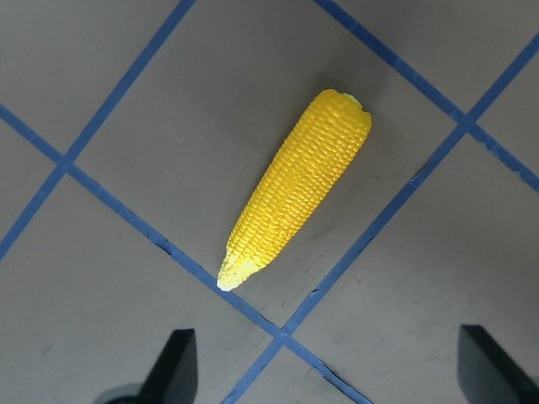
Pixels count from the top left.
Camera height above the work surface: 0.358 m
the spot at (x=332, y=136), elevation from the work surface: 0.044 m
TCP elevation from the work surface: 0.205 m
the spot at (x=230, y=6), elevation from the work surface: 0.000 m
